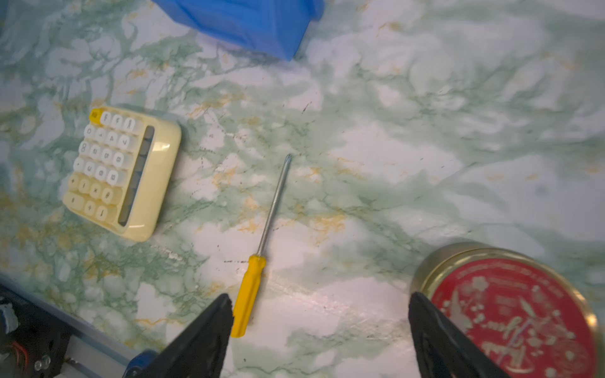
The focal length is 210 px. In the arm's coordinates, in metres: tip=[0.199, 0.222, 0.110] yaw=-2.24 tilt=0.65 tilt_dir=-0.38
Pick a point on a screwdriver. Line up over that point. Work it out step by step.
Screwdriver: pixel (257, 261)
Going straight down, the gripper lands at: (337, 259)
Offset right in the image ≈ -0.073 m
Offset up in the image ≈ -0.001 m
Image right, in the arm's axes = (cos(yaw), sin(yaw)) = (cos(-2.24), sin(-2.24)) = (-0.620, -0.784)
Image up, in the arm's axes = (-sin(yaw), cos(yaw)) = (0.784, -0.620)
Move = offset right × image right + offset up × image up = -0.073 × (-0.620, -0.784) + (-0.001) × (0.784, -0.620) = (0.044, 0.058) m
New position = tip + move = (0.199, 0.222) + (0.044, 0.058) = (0.243, 0.280) m
Length of the move = √(0.044² + 0.058²) = 0.073 m
Lined up before the move (within 0.02 m)? 0.073 ≥ 0.02, so no
